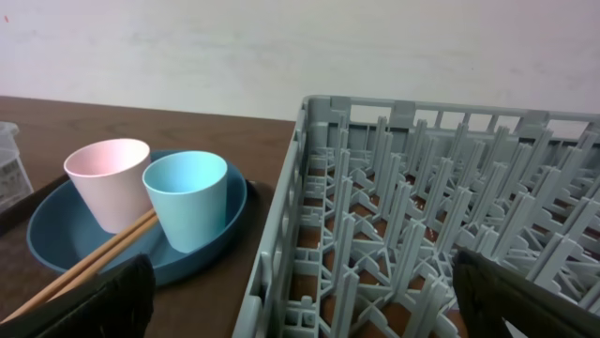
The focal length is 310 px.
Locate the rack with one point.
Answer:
(282, 245)

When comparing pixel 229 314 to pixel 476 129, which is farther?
pixel 476 129

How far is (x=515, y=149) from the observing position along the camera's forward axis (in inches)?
15.63

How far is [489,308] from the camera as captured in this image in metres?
0.07

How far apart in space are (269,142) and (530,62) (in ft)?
1.49

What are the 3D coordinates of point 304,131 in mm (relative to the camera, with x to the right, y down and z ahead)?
(9, -45, 384)

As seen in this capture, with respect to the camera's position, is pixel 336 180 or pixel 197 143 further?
pixel 197 143

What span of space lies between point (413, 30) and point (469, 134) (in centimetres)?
20.0

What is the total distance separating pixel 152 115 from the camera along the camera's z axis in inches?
24.33

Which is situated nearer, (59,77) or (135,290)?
(135,290)

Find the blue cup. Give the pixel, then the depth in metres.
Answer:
[188,198], 0.254 metres

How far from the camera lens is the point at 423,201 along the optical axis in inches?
15.49

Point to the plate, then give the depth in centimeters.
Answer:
(56, 238), 28.9 centimeters

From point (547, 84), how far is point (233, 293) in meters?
0.59

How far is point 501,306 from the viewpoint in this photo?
70 mm

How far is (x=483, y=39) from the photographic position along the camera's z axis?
1.619 feet

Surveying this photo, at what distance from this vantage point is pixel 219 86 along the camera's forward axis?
603 mm

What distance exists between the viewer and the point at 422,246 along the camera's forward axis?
1.030 ft

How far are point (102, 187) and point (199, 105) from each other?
380mm

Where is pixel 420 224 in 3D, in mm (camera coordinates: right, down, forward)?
(97, 45, 239)

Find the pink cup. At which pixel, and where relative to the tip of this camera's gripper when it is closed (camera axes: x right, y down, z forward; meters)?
[106, 178], offset (-0.175, -0.025, 0.182)
